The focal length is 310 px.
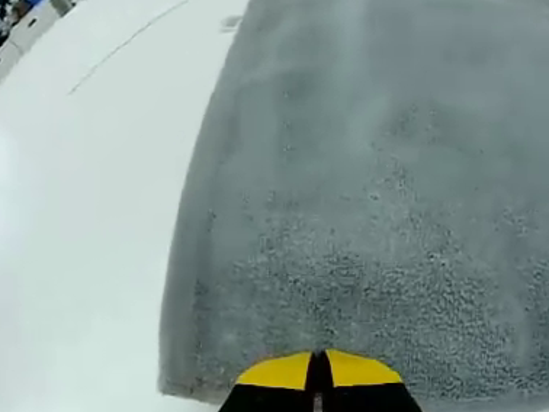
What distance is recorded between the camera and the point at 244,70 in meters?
0.192

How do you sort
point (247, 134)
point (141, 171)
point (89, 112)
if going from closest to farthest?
point (247, 134)
point (141, 171)
point (89, 112)

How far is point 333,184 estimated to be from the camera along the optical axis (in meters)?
0.136

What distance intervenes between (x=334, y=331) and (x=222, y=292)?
0.172 feet

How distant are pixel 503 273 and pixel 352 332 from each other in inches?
2.64

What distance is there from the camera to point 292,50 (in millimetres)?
179

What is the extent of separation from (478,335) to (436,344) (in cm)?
1.8

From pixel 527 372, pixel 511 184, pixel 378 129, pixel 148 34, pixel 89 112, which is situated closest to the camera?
pixel 527 372

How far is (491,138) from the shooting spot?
0.118 meters

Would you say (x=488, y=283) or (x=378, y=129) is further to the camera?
(x=378, y=129)

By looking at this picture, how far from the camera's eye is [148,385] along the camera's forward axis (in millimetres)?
134

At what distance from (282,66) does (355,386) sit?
6.76 inches

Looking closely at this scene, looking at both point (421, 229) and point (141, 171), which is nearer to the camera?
point (421, 229)

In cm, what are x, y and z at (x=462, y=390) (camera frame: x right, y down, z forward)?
(6.9, 7.2, 8.6)

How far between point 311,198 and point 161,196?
0.095 meters

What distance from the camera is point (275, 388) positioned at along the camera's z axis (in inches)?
3.09

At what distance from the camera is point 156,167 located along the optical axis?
0.191 m

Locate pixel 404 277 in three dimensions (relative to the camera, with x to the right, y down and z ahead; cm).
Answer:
(5.0, 2.8, 11.1)

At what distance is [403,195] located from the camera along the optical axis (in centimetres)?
12.3

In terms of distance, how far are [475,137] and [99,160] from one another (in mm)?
253

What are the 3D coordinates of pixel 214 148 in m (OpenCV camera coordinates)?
(-0.035, -0.032, 0.171)

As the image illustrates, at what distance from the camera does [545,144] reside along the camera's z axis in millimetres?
105

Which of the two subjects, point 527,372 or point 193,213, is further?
point 193,213
